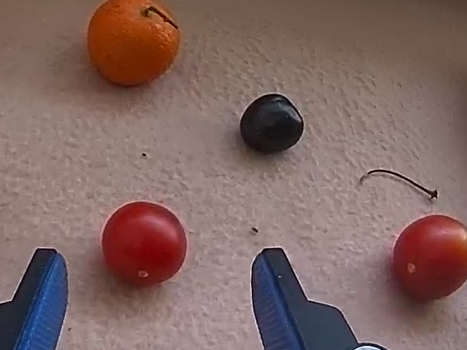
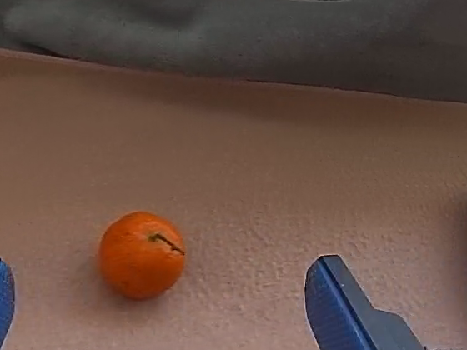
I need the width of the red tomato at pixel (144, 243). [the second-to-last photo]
1.0 inches.
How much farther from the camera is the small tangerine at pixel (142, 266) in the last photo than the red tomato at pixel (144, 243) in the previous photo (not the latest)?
2.4 inches.
